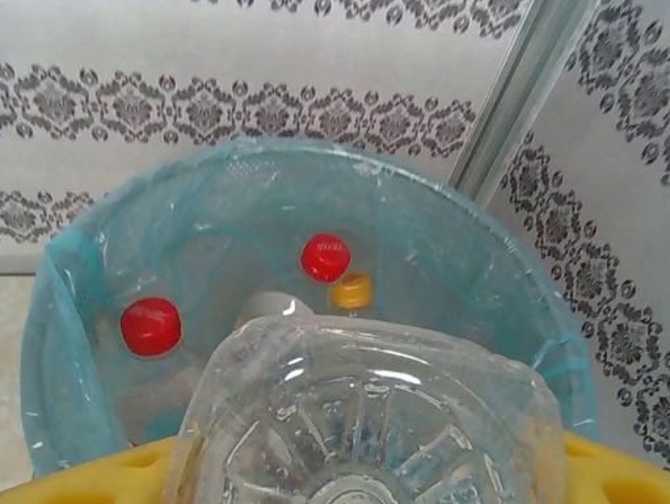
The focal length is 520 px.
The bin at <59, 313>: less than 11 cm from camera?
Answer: nope
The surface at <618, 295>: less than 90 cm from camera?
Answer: yep
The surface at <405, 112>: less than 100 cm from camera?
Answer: yep
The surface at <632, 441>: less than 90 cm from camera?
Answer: yep
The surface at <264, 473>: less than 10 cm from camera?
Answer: yep
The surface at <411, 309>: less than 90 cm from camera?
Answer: yep
